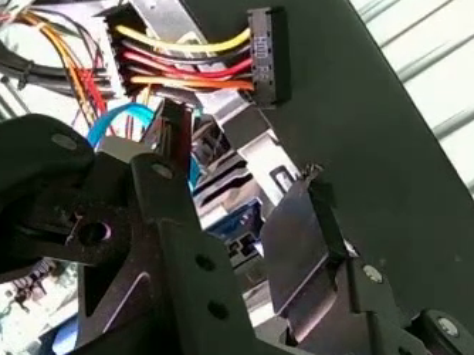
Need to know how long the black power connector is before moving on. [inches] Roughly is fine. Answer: The object referred to as the black power connector is roughly 1 in long.
